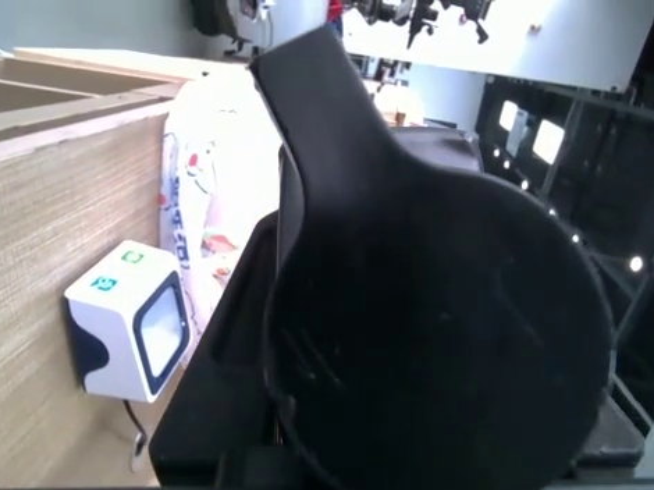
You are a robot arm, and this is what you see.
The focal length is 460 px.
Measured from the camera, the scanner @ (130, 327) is 36.0 cm away.
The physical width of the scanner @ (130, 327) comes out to 10.9 cm.
